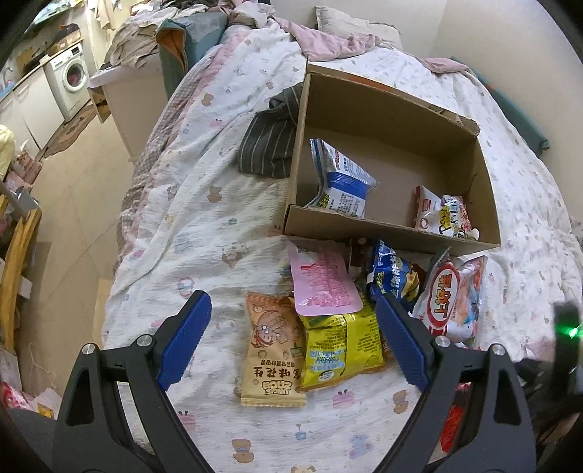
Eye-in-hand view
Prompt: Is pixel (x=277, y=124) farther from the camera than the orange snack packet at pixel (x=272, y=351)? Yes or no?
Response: yes

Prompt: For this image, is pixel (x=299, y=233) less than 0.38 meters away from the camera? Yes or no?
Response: yes

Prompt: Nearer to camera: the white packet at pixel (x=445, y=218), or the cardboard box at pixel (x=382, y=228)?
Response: I'd say the cardboard box.

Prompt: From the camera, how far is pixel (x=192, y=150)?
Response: 0.303 meters, roughly.

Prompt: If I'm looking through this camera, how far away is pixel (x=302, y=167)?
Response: Its depth is about 0.300 meters.

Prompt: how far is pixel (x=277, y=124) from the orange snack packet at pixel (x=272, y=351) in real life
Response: My estimate is 0.293 meters.

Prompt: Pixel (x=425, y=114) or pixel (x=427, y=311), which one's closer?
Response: Looks like pixel (x=427, y=311).

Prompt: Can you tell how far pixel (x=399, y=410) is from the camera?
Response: 0.161 meters.

